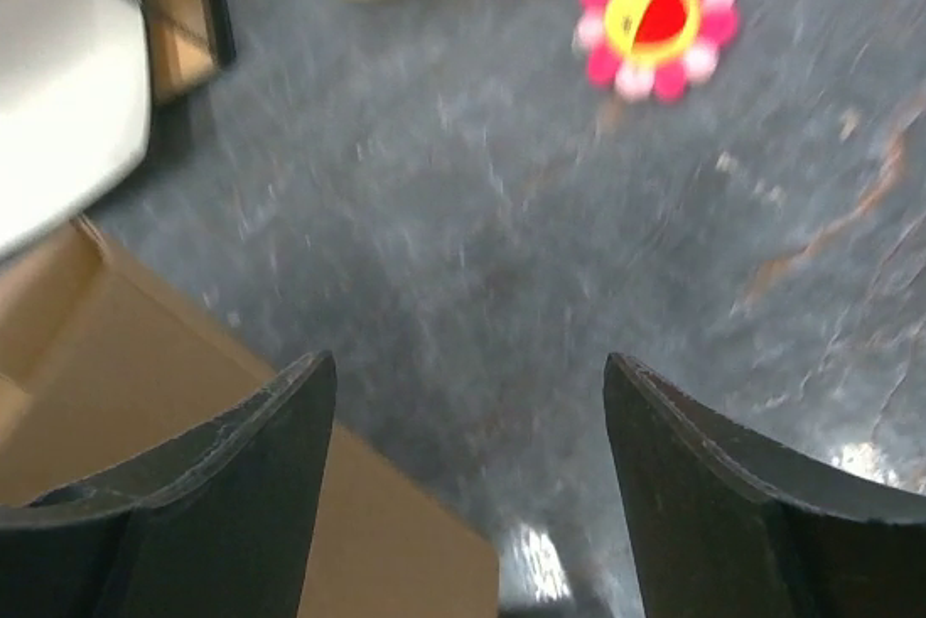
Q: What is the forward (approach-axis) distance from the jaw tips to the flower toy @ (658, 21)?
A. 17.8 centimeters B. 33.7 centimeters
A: A
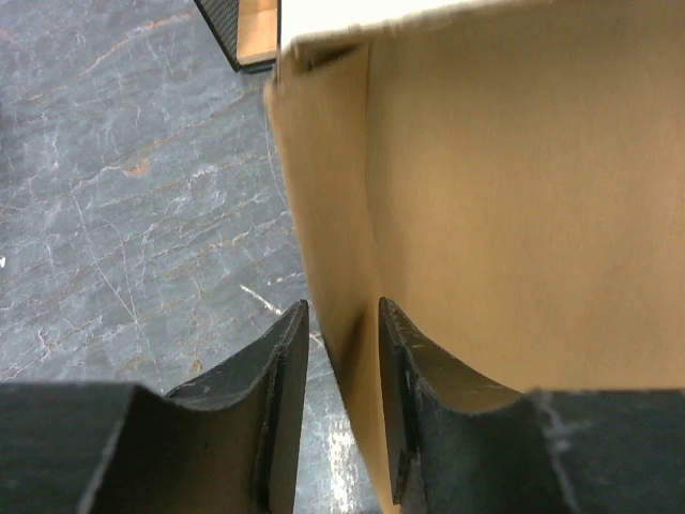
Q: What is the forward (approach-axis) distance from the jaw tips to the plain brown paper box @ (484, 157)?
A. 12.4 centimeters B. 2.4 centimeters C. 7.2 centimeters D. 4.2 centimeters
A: C
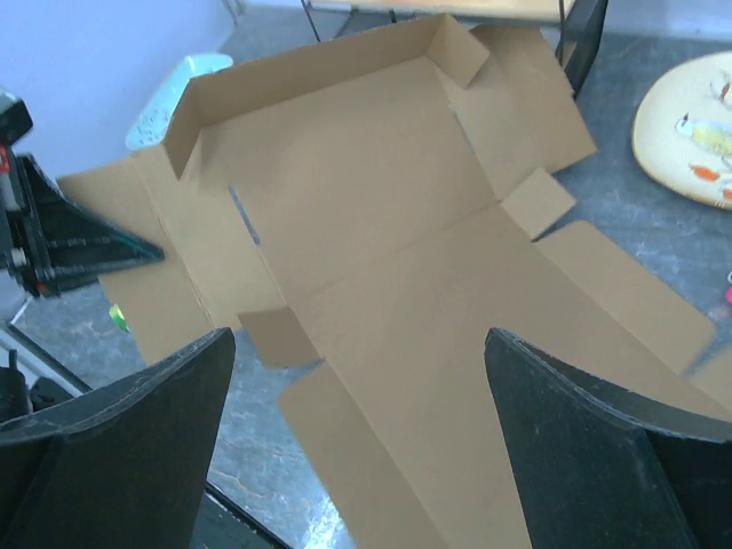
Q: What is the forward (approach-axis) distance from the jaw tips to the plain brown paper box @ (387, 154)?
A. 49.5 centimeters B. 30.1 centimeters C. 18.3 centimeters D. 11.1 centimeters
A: B
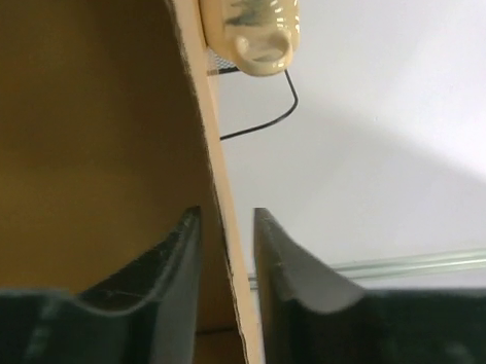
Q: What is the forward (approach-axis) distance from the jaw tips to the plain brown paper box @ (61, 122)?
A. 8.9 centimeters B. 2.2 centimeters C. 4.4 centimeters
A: C
